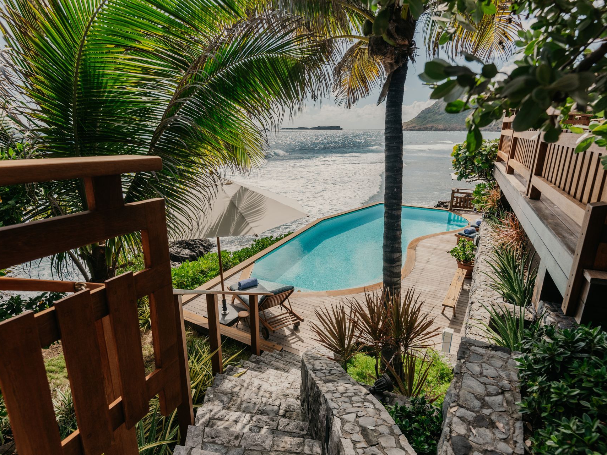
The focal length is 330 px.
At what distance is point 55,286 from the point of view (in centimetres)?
173

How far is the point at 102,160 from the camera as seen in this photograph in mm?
1167

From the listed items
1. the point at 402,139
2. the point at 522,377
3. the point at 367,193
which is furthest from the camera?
the point at 367,193

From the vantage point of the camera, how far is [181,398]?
5.54 ft

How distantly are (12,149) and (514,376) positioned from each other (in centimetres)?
435

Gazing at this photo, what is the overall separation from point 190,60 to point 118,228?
99.3 inches

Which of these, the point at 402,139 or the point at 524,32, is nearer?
the point at 524,32

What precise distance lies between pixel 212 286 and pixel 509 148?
7.11m

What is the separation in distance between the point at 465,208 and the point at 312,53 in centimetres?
1349

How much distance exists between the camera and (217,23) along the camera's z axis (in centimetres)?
336

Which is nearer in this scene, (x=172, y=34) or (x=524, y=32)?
(x=524, y=32)

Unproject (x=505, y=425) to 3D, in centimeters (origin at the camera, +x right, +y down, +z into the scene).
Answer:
(142, 138, 226)

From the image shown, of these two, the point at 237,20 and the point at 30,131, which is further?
the point at 237,20

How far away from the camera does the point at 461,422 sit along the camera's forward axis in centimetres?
232

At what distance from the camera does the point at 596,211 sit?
2157 mm

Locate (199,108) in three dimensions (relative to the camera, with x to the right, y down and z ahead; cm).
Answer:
(-98, -112, 310)

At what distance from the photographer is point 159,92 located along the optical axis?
3.12 m

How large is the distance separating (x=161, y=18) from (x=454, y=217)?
15.6 meters

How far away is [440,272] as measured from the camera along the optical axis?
8.80m

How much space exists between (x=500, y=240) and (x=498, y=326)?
2.94 m

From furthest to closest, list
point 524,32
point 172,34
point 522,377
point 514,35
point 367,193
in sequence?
point 367,193, point 514,35, point 172,34, point 522,377, point 524,32

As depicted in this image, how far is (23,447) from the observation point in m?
1.04

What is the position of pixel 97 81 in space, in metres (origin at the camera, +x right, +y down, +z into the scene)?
(-1.70, -1.20, 2.73)
